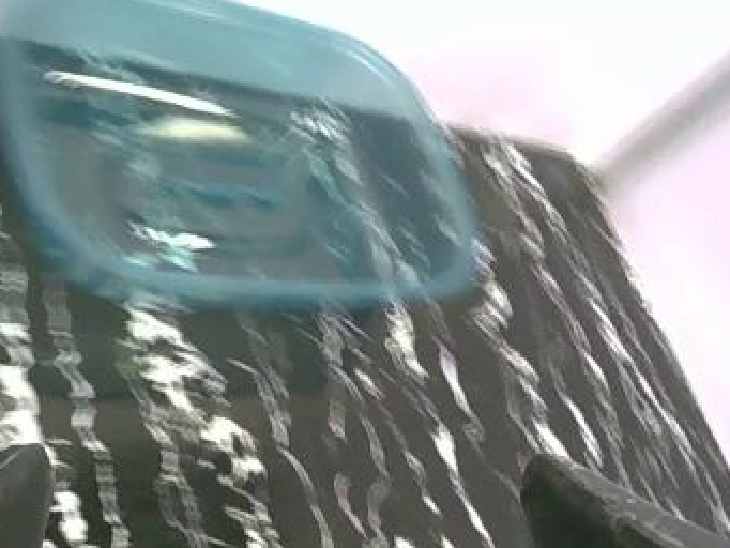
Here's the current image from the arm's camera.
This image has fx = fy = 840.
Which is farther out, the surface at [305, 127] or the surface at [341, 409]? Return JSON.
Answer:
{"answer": "surface at [305, 127]"}
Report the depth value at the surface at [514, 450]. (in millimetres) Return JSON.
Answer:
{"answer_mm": 685}
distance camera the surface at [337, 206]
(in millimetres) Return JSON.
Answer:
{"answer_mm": 718}
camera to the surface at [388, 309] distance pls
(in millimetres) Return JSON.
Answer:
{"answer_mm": 686}
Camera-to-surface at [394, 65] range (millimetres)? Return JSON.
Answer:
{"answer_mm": 732}
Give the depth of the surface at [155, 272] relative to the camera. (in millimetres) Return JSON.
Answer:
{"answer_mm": 505}
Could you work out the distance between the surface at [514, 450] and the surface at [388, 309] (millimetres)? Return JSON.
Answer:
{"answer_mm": 155}
